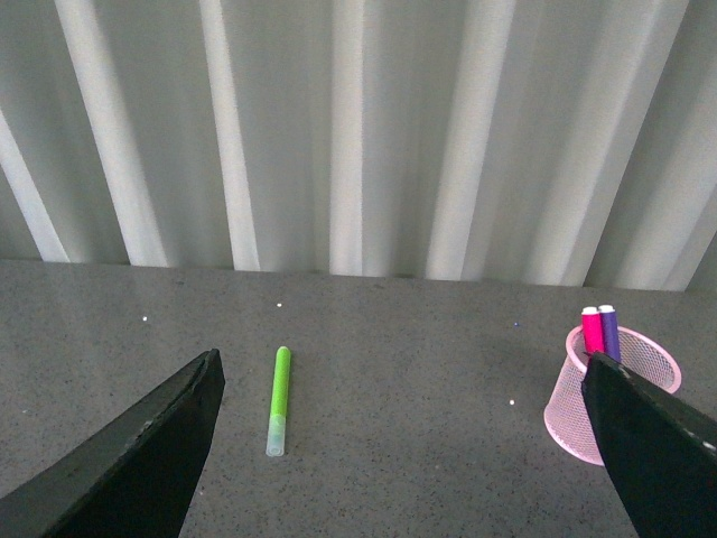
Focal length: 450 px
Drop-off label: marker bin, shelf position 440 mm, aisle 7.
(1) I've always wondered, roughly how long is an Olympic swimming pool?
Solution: An Olympic swimming pool is 50 metres long.
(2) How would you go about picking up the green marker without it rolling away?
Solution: Grip it gently around the middle, closing on both of its long sides at once.
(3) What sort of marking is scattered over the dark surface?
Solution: Small pale specks
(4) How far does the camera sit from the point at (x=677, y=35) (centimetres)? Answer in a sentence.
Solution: The distance between the lens and the point at (x=677, y=35) is 51.3 cm.
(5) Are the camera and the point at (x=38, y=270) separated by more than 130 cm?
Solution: no
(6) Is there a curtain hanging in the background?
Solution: Yes, a pale curtain with folds hangs across the back.
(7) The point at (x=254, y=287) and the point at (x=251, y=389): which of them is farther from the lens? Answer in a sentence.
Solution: In this photo, of the point at (x=254, y=287) and the point at (x=251, y=389), the more distant one is the point at (x=254, y=287).
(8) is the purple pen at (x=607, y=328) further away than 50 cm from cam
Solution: no
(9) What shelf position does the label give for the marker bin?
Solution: 440 mm
